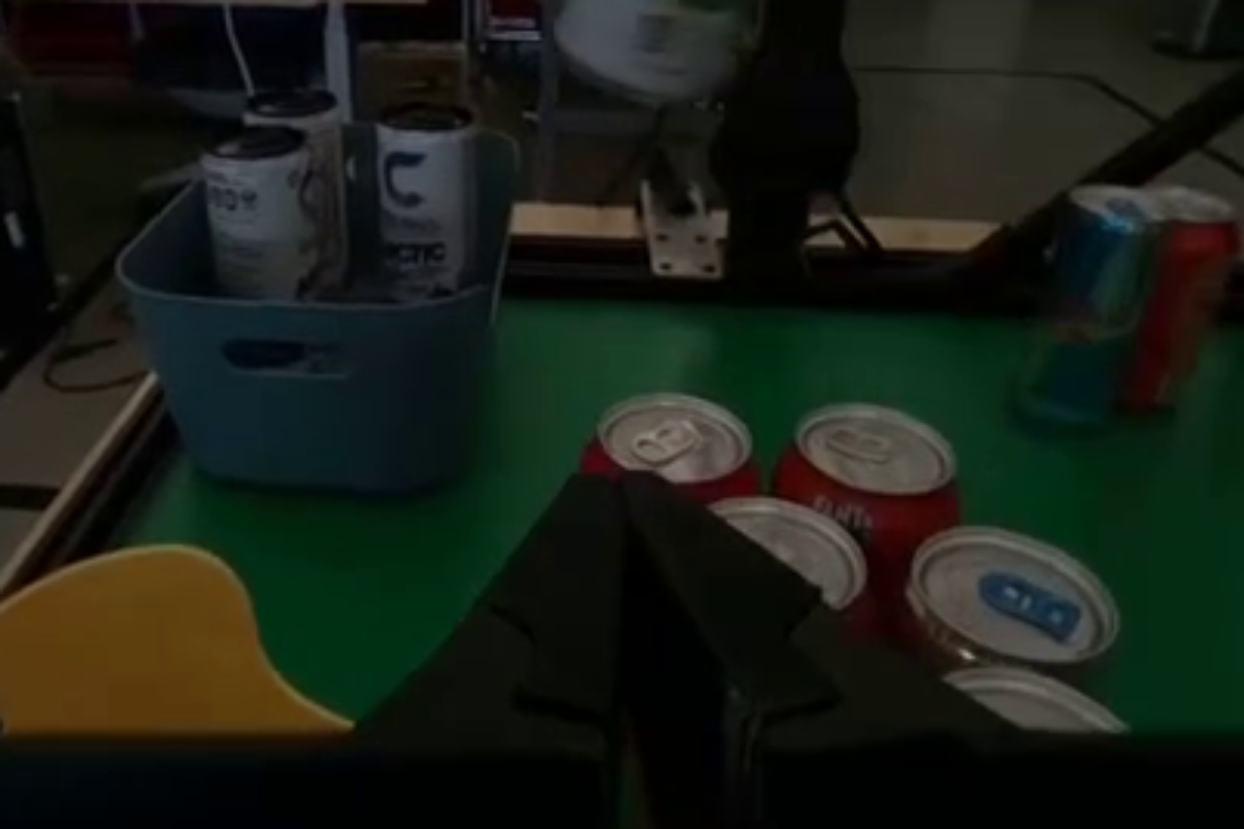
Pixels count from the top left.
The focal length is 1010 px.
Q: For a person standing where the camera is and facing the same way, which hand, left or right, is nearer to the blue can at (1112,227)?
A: Right.
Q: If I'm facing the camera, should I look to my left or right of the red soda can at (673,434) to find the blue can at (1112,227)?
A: Left.
